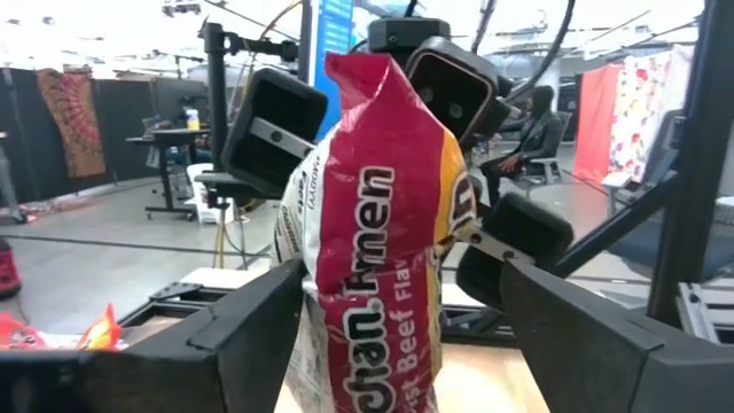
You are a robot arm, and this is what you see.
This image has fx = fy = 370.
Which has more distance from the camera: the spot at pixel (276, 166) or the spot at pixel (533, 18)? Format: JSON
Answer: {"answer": "spot at pixel (533, 18)"}
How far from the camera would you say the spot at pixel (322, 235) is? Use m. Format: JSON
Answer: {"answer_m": 0.09}
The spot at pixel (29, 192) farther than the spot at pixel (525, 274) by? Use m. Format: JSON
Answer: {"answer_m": 4.06}
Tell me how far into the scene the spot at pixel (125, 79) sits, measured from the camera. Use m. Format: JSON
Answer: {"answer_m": 4.72}
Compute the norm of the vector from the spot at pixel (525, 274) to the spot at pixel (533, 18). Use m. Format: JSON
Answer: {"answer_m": 5.02}
